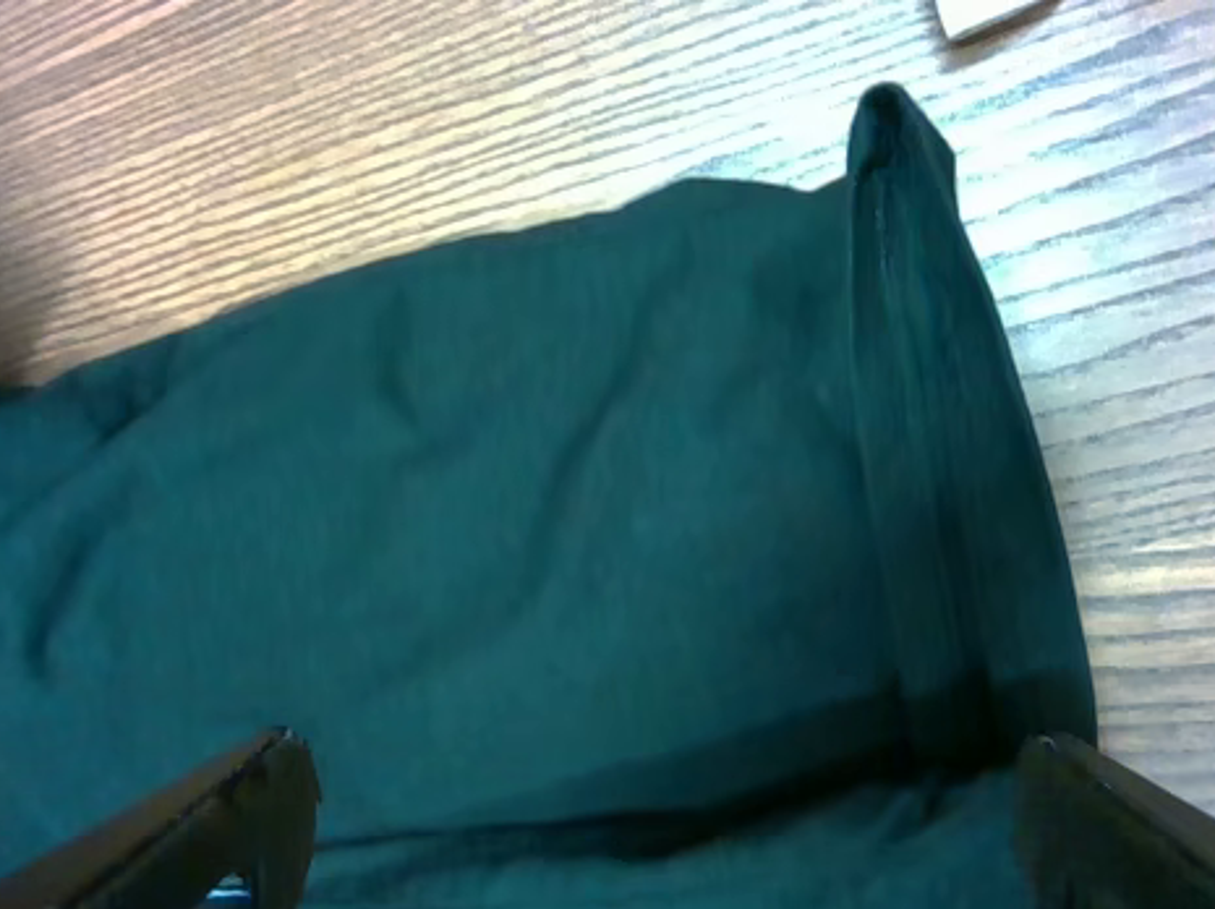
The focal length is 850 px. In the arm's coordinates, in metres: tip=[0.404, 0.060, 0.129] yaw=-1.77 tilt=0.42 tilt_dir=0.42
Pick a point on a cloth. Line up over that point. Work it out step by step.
Cloth: pixel (560, 513)
Spot straight below the gripper: (792, 557)
Offset right in the picture ≈ -0.066 m
Offset up in the picture ≈ 0.009 m
Picture right, in the arm's axes = (cos(yaw), sin(yaw)) = (cos(-1.77), sin(-1.77)) = (-0.198, -0.980)
Picture up, in the arm's axes = (-sin(yaw), cos(yaw)) = (0.980, -0.198)
Move = offset right × picture right + offset up × picture up = -0.066 × (-0.198, -0.980) + 0.009 × (0.980, -0.198) = (0.022, 0.063) m
New position = tip + move = (0.404, 0.060) + (0.022, 0.063) = (0.426, 0.123) m
Distance to move = √(0.022² + 0.063²) = 0.067 m
Lined up already (within 0.02 m)? 0.067 ≥ 0.02, so no
